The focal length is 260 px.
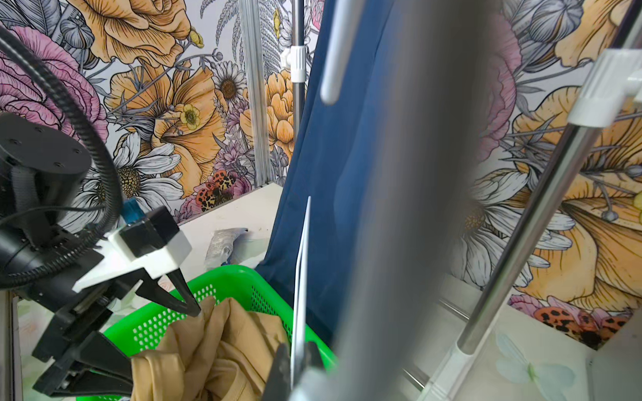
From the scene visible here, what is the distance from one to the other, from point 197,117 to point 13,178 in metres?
0.593

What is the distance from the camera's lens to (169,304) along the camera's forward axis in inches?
11.18

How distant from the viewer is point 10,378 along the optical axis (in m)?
0.356

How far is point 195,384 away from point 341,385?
306 mm

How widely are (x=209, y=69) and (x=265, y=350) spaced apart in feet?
2.202

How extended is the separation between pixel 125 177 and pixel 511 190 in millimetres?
842

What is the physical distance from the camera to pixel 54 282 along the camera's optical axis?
0.639 feet

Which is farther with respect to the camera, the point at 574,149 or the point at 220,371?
the point at 220,371

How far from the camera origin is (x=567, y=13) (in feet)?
1.254

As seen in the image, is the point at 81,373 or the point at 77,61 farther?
the point at 77,61

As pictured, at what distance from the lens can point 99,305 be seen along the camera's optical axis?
215 millimetres

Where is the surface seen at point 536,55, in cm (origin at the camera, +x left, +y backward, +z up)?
(-30.9, -41.3, 19.6)

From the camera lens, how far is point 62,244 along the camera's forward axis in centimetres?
20.7

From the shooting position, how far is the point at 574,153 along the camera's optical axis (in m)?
0.249

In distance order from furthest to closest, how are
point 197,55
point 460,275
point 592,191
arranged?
point 197,55 → point 460,275 → point 592,191

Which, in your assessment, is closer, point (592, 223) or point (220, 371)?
point (220, 371)

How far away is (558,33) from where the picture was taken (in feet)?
1.290

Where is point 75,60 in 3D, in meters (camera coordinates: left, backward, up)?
(0.498, -0.480, 0.266)

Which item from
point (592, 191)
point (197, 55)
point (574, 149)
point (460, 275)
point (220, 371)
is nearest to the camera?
point (574, 149)

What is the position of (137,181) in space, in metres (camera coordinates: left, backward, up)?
(0.489, -0.641, 0.047)

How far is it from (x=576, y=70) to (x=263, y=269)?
567mm

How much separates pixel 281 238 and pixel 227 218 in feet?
0.977

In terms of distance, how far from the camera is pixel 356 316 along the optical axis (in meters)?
0.062
